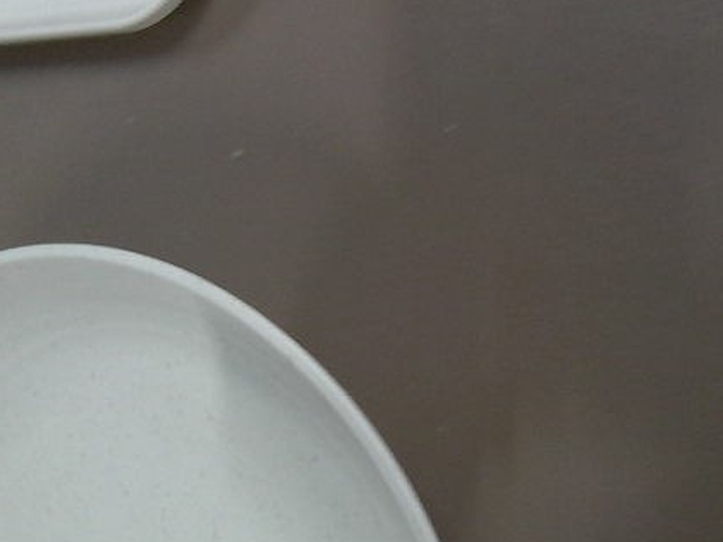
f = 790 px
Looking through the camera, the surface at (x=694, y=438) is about 8.0 in away.
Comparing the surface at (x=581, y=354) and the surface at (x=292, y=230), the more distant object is the surface at (x=292, y=230).
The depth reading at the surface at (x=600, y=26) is 8.3 in.
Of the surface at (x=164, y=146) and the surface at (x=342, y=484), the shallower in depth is the surface at (x=342, y=484).
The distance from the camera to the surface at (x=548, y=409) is 8.6 in.
